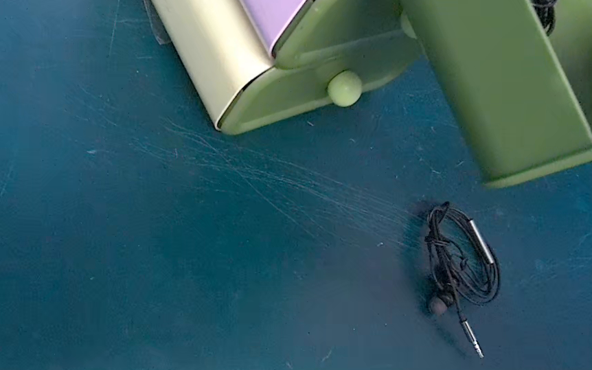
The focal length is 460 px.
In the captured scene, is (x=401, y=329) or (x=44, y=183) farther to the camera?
(x=401, y=329)

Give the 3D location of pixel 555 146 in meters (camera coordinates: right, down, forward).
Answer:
(0.087, -0.012, 0.180)

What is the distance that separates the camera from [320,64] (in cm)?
29.5

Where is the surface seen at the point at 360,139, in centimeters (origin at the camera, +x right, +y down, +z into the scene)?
(4.8, -3.4, 38.9)

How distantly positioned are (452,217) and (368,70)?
13.9cm

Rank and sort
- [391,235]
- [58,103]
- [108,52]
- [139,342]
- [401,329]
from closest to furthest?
1. [139,342]
2. [58,103]
3. [108,52]
4. [401,329]
5. [391,235]

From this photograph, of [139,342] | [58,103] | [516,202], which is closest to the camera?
[139,342]

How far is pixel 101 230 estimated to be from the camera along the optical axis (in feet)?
0.822

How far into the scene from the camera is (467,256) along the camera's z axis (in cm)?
40.3

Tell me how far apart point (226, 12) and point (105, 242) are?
0.479 ft

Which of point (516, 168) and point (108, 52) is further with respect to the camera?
point (108, 52)

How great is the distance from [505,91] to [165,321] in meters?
0.194

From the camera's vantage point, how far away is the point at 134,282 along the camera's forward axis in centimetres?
25.1

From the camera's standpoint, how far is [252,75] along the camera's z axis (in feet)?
0.892

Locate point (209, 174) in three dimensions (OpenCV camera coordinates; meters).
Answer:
(-0.060, -0.006, 0.303)

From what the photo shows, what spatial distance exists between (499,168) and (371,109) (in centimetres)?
22.0

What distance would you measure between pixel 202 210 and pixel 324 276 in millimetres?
94

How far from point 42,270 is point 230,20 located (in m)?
0.171

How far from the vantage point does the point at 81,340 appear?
0.740 ft

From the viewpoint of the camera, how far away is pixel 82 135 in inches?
10.42

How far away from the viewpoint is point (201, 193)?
294 millimetres

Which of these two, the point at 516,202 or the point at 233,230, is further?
the point at 516,202

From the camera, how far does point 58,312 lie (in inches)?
8.81
